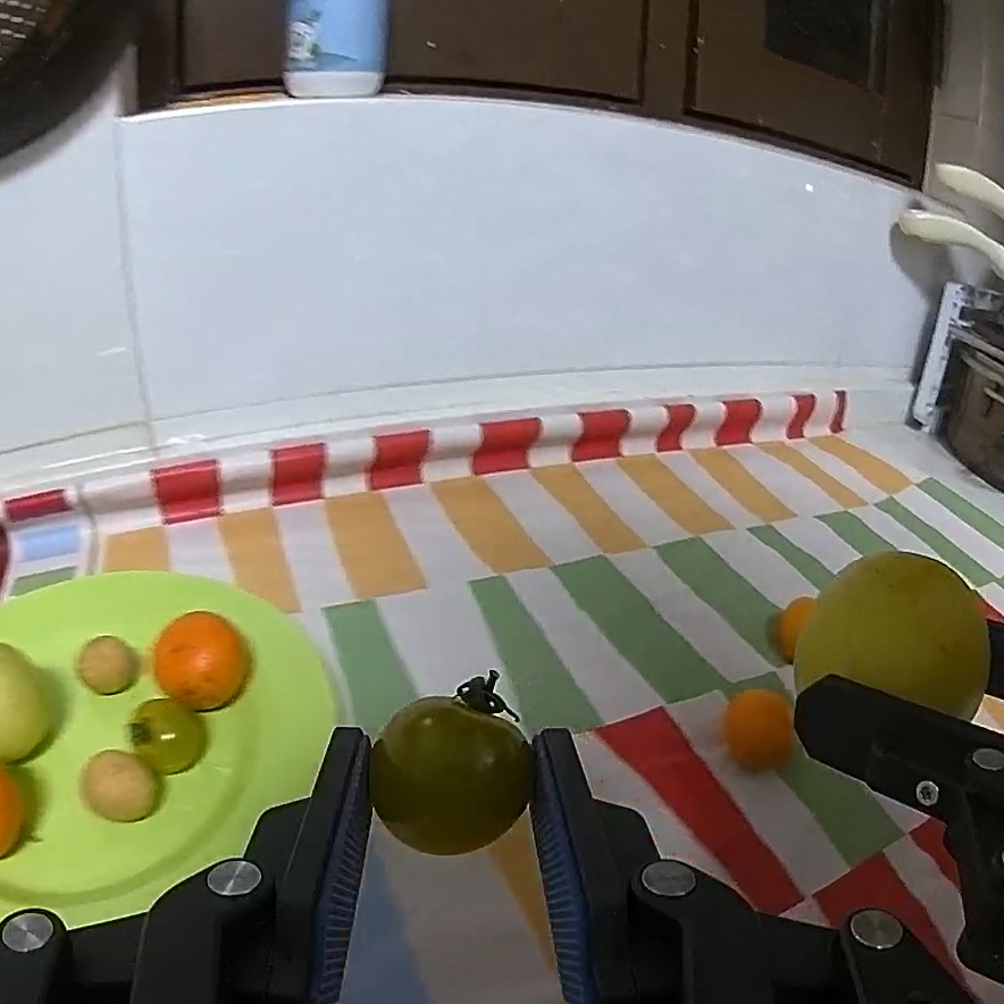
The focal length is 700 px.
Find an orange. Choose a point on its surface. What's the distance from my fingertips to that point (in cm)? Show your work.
Where the fingertips would meet: pixel (448, 753), depth ≈ 13.1 cm
Orange: pixel (202, 658), depth ≈ 26.8 cm
Ahead = object depth - fingertip depth = 26.8 - 13.1 = 13.7 cm
Right of the fingertips ≈ -9.9 cm
Down from the fingertips ≈ 0.0 cm
Total distance = sqrt(ahead^2 + right^2 + down^2) = sqrt(13.7^2 + (-9.9)^2 + 0.0^2) = 16.9 cm
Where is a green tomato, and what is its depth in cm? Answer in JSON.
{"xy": [164, 734], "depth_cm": 24.5}
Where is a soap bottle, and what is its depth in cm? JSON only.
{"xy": [334, 47], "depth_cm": 31.1}
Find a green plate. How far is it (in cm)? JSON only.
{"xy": [89, 868], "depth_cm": 21.4}
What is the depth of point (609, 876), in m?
0.075
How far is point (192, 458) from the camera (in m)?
0.399
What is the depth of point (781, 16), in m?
0.415
